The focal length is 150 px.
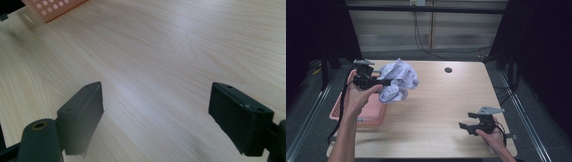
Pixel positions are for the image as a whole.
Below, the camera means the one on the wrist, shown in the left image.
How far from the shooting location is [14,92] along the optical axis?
8.94 inches

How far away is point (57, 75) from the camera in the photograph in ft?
0.76

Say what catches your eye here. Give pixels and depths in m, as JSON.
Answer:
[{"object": "basket", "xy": [50, 8], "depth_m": 0.346}]

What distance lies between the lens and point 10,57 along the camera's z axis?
0.29 meters

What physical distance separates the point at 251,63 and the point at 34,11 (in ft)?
1.42

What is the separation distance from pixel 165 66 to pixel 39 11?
1.090ft

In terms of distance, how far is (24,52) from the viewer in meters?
0.29

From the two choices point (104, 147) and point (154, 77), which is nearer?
point (104, 147)

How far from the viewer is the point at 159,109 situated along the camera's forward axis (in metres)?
0.16

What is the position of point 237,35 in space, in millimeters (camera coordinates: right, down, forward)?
(136, -65, 210)

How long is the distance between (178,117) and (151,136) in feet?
0.11

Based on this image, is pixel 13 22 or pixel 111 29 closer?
pixel 111 29

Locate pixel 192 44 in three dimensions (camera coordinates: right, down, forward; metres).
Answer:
(0.073, -0.053, 0.215)

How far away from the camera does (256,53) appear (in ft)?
0.60

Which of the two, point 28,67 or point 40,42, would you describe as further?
point 40,42

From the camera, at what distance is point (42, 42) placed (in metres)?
0.30

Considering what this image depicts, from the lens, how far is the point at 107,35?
0.887 ft
